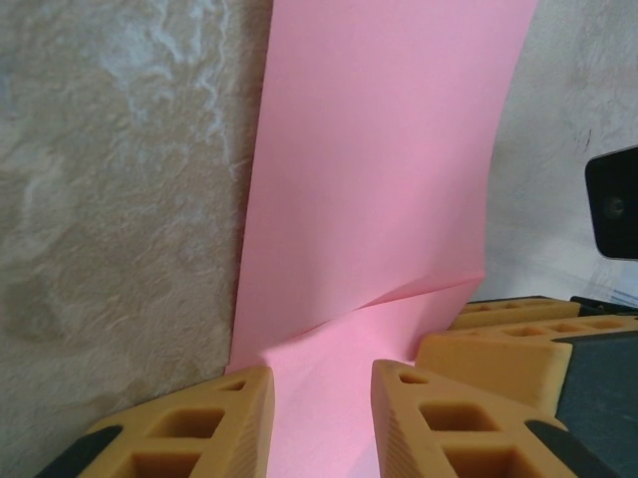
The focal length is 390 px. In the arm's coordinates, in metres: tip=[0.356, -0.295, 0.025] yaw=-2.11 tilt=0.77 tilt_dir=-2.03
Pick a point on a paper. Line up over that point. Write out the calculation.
Paper: pixel (390, 179)
Where the gripper would land: (298, 363)
Gap right in the image ≈ 0.030 m
Gap up in the image ≈ 0.043 m
Image right, in the arm's axes = (cos(yaw), sin(yaw)) = (cos(-2.11), sin(-2.11)) = (-0.513, -0.858)
Image up, in the arm's axes = (-sin(yaw), cos(yaw)) = (0.858, -0.513)
Move = gap right × image right + gap up × image up = 0.030 × (-0.513, -0.858) + 0.043 × (0.858, -0.513) = (0.022, -0.048) m
Target = tip + move = (0.356, -0.295) + (0.022, -0.048) = (0.378, -0.343) m
Distance to move = √(0.022² + (-0.048)²) = 0.053 m
Lined up to begin with (within 0.02 m)? 0.053 ≥ 0.02, so no
